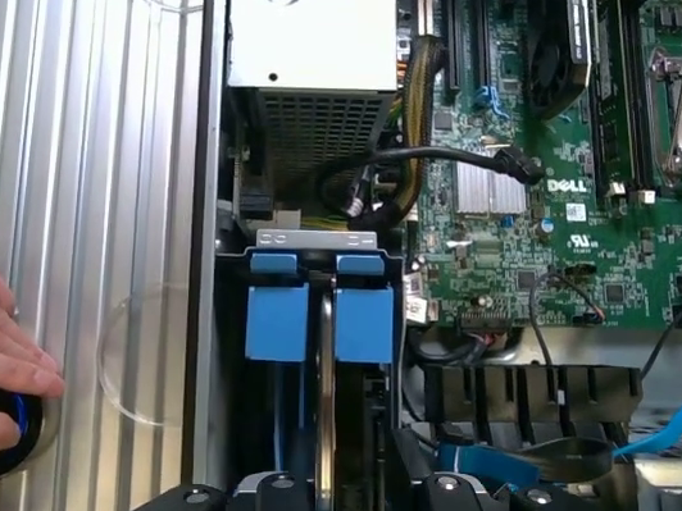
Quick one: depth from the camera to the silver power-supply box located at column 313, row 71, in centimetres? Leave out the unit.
18.6

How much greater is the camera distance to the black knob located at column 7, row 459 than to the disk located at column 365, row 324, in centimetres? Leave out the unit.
10.3

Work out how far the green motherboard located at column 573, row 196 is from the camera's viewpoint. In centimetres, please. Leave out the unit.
34.5

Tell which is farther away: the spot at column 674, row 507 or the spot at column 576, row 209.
spot at column 576, row 209

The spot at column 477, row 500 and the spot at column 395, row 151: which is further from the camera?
spot at column 395, row 151

